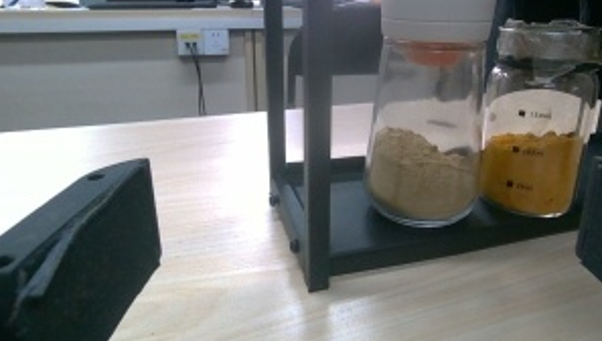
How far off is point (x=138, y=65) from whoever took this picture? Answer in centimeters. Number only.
152.5
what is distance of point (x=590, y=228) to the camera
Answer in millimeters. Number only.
89
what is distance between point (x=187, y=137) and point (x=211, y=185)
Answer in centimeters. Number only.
17.7
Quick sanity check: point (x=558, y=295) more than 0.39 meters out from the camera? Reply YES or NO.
NO
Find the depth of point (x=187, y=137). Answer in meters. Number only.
0.576
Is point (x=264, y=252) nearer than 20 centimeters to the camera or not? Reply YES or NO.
NO
